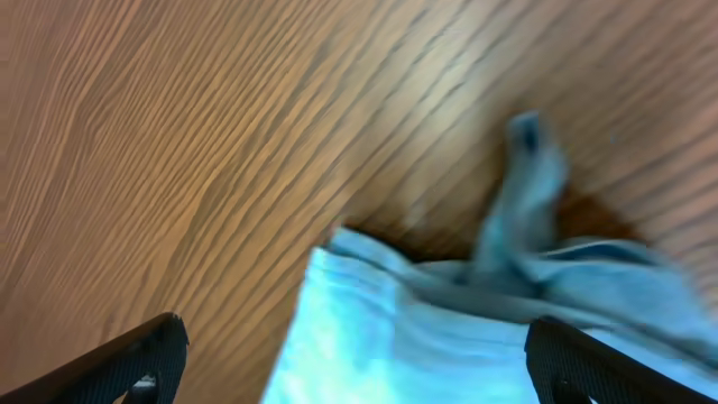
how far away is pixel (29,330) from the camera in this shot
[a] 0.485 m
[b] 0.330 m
[b] 0.330 m

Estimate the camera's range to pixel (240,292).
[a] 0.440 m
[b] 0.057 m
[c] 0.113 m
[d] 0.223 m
[d] 0.223 m

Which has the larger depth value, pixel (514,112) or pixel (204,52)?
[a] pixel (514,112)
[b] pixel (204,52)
[b] pixel (204,52)

